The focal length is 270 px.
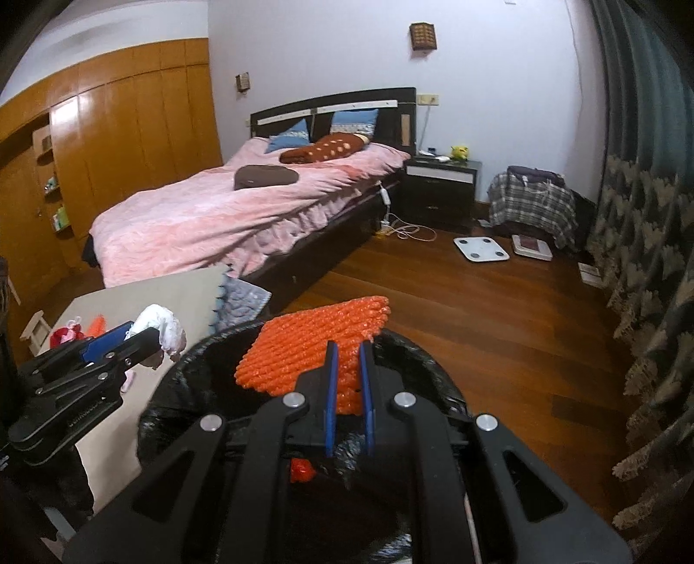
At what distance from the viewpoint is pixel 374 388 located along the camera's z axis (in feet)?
0.290

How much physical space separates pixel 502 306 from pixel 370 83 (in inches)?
76.60

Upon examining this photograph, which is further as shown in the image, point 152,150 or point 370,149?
point 152,150

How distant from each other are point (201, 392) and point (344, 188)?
123.4cm

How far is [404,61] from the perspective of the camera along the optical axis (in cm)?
148.1

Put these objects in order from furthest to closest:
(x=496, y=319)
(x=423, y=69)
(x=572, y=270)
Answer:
(x=423, y=69), (x=572, y=270), (x=496, y=319)

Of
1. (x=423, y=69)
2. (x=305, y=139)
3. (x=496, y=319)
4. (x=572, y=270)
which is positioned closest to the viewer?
(x=496, y=319)

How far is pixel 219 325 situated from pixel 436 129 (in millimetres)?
1979

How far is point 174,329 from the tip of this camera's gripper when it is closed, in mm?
134

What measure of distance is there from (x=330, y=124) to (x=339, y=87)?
0.371m

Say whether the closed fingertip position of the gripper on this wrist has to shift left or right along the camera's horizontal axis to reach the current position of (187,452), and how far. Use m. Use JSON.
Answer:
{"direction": "left", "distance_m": 0.046}

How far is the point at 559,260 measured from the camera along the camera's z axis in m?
1.320

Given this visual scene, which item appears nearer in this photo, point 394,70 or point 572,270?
point 572,270

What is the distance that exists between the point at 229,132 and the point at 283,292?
2.965 m

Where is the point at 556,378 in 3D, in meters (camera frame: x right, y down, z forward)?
(0.769, 0.345, 0.709)

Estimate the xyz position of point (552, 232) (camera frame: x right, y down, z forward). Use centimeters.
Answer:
(136.7, -34.9, 136.8)

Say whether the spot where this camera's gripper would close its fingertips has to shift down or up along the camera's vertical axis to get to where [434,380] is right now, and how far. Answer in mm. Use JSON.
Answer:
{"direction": "down", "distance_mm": 67}

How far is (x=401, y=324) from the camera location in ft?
3.444

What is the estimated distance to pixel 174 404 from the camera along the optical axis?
228mm

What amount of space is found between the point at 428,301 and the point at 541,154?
142.1 cm

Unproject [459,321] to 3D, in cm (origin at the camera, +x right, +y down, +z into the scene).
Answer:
(46.1, 15.4, 102.5)

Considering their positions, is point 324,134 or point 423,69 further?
point 324,134

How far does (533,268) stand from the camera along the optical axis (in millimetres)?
1281

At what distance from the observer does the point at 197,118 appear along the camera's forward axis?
8.514ft

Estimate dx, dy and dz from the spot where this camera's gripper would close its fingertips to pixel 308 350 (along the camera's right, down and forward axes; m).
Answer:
(-0.024, 0.002, 0.020)

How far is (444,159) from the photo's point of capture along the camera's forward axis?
5.274ft

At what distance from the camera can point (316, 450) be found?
6.5 centimetres
